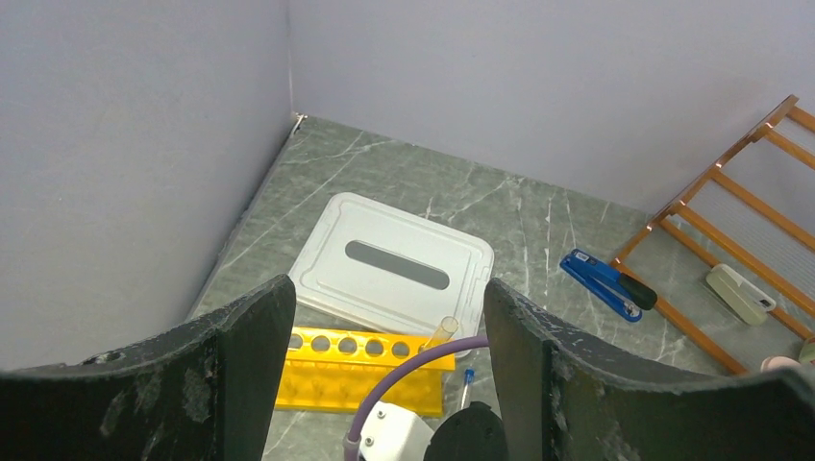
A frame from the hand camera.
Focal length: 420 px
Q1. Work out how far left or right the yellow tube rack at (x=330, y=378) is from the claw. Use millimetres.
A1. 95 mm left.

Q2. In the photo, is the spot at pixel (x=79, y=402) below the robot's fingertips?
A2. Yes.

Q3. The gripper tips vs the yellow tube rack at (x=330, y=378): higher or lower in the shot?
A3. Higher.

